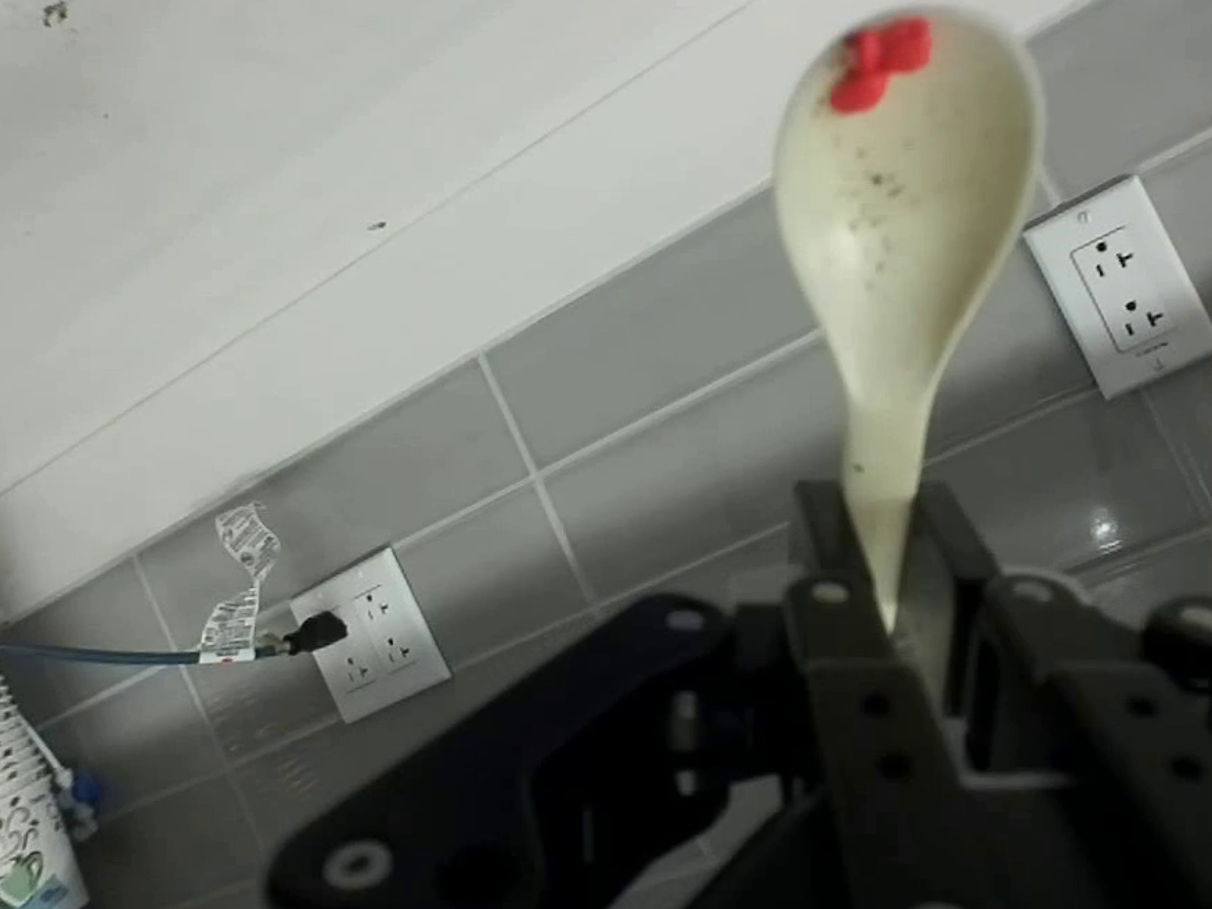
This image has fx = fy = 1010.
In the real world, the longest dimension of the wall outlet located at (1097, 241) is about 4.4 inches.
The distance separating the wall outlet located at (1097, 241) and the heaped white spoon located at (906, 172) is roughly 19.5 inches.
